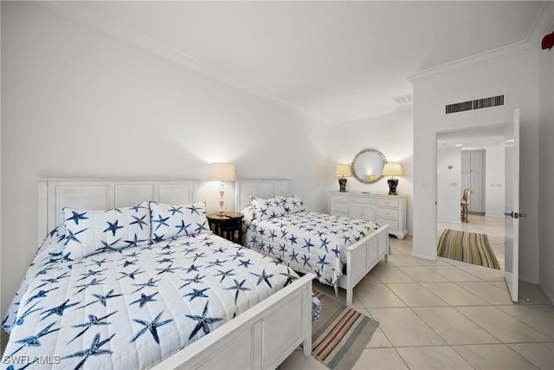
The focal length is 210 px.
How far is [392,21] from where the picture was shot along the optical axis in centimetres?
206

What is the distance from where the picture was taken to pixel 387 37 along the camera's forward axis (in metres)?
2.29

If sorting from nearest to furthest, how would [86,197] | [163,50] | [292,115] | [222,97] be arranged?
[86,197] < [163,50] < [222,97] < [292,115]

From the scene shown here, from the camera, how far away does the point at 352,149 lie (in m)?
5.04

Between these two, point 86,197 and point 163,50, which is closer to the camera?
point 86,197

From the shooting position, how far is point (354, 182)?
5.04m

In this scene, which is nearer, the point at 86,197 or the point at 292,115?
the point at 86,197

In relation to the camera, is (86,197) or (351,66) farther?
(351,66)

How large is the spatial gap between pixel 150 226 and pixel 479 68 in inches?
171

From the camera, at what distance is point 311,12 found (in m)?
1.97

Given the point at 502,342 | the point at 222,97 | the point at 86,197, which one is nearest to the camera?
the point at 502,342

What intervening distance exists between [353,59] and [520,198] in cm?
262

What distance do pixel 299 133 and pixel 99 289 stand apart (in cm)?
414

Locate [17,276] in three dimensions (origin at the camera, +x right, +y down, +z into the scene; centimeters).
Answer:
(-219, 78, 178)

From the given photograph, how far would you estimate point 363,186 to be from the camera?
492cm

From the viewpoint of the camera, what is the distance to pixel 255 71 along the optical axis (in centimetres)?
304

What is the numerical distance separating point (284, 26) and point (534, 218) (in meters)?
3.51

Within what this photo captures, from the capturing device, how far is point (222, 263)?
152 centimetres

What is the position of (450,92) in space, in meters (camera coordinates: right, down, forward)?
(2.42, -1.29, 2.93)

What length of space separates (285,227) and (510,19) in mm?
3138

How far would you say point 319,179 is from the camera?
5230mm

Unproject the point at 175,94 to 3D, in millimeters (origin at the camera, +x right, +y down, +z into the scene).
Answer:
(-1303, -1154, 2689)

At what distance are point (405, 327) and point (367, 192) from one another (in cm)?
327
